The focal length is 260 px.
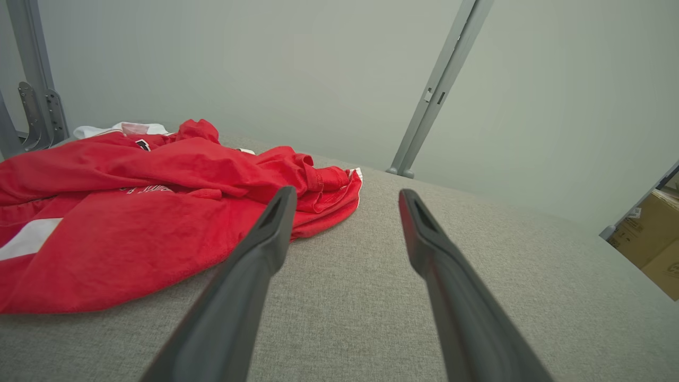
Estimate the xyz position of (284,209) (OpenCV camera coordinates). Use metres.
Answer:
(-0.021, 0.011, 0.097)

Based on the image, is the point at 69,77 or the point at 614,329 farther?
the point at 69,77

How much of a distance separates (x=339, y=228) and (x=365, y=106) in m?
0.454

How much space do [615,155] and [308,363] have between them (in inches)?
42.48

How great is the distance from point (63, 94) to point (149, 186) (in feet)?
1.962

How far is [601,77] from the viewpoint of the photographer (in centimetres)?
63.4

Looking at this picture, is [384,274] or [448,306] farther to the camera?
[384,274]

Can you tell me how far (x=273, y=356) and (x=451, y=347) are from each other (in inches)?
6.21

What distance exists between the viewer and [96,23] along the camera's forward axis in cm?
45.2

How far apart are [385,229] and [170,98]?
0.562 metres

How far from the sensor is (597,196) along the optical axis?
84.1 cm

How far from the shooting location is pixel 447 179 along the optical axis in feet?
2.583

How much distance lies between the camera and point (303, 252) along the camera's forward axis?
250mm

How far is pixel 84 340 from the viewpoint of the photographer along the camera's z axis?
0.145 m

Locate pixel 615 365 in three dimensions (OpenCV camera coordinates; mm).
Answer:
(288, 194, 242)

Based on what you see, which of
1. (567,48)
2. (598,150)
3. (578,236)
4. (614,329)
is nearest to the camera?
(614,329)

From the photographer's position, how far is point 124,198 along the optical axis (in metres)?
0.180

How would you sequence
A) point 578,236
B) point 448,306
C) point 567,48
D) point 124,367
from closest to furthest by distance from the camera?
1. point 448,306
2. point 124,367
3. point 578,236
4. point 567,48

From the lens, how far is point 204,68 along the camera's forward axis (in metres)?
0.541

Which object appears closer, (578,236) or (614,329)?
(614,329)

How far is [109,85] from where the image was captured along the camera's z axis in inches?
20.54

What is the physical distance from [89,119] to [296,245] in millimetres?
659

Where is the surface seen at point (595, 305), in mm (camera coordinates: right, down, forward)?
(328, 159, 308)
